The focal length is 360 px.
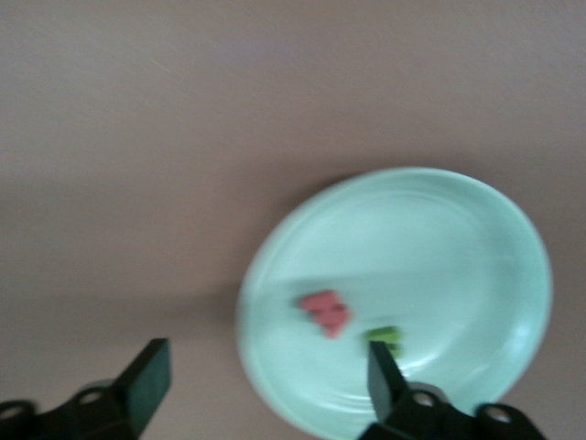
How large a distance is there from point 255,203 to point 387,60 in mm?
117

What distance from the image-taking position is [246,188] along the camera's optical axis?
22.4 cm

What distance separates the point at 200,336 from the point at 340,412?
11.7 cm

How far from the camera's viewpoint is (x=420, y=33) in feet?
0.673

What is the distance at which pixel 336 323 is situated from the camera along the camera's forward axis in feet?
0.807

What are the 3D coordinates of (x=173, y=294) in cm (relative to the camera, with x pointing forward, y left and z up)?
(24.1, 8.3, -5.0)

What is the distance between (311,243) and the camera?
0.226 m

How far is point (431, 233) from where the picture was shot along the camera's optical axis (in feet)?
0.767

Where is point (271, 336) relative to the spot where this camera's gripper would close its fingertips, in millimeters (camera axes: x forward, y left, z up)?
(72, 5, -17)

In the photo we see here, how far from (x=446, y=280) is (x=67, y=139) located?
0.259 meters

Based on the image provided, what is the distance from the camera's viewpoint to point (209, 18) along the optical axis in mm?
197

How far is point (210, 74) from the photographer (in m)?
0.204

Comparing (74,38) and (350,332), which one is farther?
(350,332)

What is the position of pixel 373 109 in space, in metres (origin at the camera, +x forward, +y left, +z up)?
(0.215, -0.047, 0.068)

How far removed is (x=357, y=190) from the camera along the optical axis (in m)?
0.208

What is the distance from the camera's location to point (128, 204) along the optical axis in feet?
0.729

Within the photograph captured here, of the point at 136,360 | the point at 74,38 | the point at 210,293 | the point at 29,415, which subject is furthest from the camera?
the point at 210,293

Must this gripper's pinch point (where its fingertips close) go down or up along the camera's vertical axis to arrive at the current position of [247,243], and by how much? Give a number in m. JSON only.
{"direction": "up", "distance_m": 0.045}

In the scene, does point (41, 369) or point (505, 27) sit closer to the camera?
point (505, 27)

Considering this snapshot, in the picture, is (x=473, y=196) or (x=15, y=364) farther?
(x=15, y=364)

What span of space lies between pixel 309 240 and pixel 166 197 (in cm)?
9.4

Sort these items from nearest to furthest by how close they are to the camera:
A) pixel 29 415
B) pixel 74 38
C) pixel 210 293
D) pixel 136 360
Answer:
pixel 29 415
pixel 136 360
pixel 74 38
pixel 210 293

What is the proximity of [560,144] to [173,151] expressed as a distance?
24.8 centimetres

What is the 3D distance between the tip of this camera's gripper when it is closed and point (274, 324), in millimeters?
73

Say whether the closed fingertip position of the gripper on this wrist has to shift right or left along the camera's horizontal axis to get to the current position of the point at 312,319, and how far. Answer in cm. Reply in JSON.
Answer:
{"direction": "right", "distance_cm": 2.3}

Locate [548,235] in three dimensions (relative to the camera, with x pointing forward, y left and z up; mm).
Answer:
(246, -177, -10)

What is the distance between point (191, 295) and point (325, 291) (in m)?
0.091
